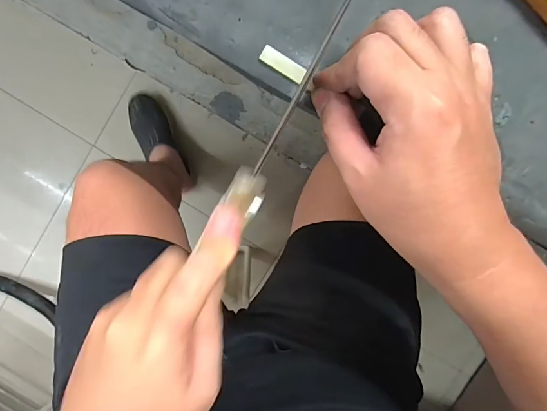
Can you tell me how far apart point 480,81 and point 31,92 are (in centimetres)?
113.6

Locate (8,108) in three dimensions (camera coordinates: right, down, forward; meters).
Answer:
(-0.757, -0.275, 0.989)

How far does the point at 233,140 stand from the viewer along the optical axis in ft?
3.315

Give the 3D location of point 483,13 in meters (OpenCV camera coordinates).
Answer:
(0.137, -0.126, 0.252)

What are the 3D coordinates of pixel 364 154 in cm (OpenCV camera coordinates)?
(5.2, -3.0, 21.9)

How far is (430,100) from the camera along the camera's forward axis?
18.6 centimetres

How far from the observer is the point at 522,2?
0.248 metres

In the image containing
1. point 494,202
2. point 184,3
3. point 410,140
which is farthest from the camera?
point 184,3

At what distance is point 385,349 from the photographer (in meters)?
0.423

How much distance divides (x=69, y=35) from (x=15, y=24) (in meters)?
0.157

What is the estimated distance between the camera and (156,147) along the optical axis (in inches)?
35.28

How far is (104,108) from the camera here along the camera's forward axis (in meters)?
0.989

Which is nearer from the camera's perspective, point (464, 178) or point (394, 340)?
point (464, 178)

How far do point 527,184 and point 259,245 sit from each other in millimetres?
814

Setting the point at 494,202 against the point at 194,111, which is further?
the point at 194,111

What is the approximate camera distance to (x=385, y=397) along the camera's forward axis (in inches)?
15.70

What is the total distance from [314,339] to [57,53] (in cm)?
102.8

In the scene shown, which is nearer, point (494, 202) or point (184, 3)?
point (494, 202)

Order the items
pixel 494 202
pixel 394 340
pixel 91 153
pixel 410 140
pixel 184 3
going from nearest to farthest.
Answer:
pixel 410 140 < pixel 494 202 < pixel 184 3 < pixel 394 340 < pixel 91 153

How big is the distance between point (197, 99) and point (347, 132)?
2.743ft

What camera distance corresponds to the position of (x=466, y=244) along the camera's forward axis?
0.206 m

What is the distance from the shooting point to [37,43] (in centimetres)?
97.7

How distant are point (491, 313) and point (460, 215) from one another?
0.068m
